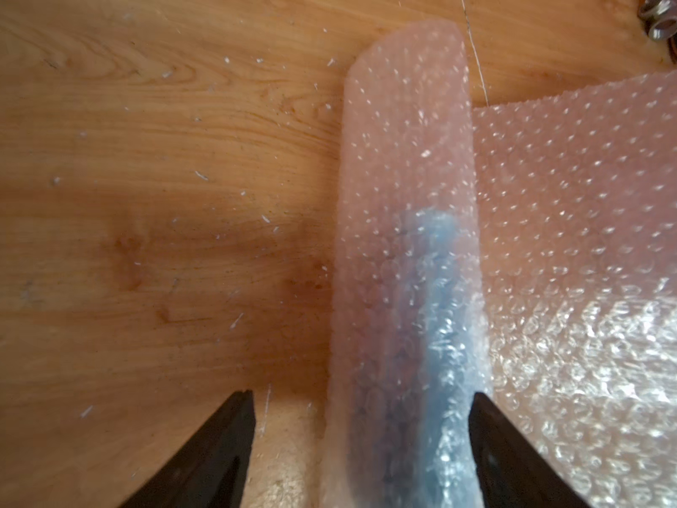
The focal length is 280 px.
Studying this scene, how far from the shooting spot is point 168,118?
0.160 meters

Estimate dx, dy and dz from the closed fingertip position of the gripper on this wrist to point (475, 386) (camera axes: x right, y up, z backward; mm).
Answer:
(47, -2, -16)

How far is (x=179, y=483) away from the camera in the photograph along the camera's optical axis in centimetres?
6.6

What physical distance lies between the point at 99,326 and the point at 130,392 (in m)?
0.031

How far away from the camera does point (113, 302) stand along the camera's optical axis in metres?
0.141

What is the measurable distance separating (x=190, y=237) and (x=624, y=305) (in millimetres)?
206

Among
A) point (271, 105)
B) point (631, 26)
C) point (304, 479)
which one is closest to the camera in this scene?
point (304, 479)

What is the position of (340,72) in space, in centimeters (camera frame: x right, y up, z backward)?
(0.2, 11.4, -18.8)

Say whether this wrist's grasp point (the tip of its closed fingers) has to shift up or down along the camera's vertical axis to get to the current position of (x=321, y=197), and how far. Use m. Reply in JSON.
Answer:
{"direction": "up", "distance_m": 0.080}

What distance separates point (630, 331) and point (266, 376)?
16.7 cm

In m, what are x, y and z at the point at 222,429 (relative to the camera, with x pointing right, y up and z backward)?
(-0.031, -0.044, -0.081)

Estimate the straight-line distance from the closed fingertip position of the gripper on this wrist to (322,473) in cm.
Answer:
7.0

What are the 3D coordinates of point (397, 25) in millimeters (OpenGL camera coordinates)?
(45, 161, -206)

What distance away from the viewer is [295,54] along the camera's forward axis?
183 mm

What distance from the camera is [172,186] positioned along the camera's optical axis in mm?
154

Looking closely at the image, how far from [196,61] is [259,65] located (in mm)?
34

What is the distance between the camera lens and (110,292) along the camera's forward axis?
141mm

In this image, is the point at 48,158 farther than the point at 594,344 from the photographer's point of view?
Yes

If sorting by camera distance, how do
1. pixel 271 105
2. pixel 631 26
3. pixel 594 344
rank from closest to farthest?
pixel 594 344, pixel 271 105, pixel 631 26

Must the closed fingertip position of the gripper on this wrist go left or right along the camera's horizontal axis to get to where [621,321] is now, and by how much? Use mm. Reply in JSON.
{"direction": "right", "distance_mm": 115}

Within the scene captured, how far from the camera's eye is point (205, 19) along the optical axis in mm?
174

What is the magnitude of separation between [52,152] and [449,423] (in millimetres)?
210

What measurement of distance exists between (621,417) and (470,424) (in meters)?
0.080

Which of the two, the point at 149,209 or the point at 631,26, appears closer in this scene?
the point at 149,209

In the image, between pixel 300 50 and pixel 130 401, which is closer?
pixel 130 401

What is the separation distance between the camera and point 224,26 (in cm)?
17.6

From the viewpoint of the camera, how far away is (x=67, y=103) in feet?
0.494
